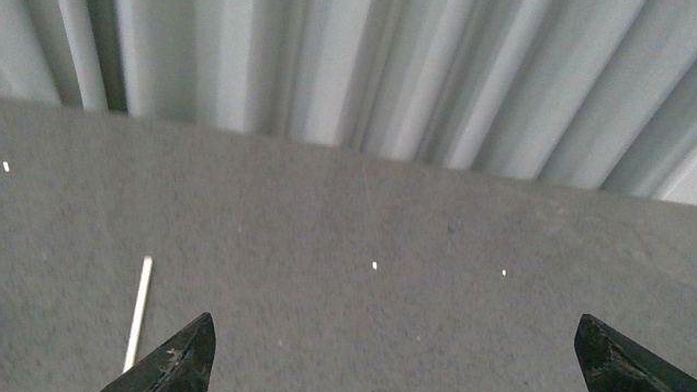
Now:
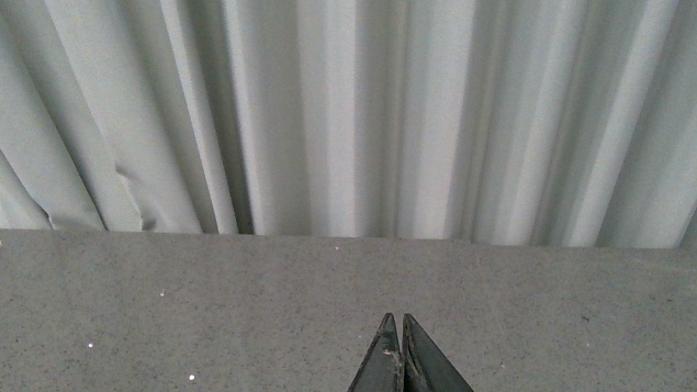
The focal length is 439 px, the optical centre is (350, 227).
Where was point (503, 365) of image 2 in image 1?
[374, 264]
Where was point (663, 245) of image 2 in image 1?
[524, 176]
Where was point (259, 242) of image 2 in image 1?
[133, 123]
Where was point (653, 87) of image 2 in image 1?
[543, 24]
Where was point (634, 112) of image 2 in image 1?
[524, 46]
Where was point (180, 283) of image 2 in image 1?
[31, 156]
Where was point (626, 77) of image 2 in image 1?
[523, 8]
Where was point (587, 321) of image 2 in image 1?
[452, 232]
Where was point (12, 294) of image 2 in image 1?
out of view
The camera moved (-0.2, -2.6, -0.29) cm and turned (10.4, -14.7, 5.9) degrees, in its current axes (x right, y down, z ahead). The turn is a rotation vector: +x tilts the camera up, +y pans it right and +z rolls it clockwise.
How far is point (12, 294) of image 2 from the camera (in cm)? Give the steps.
Same point in image 1: out of view, so can't triangulate
Depth by eye ≈ 54.2 cm
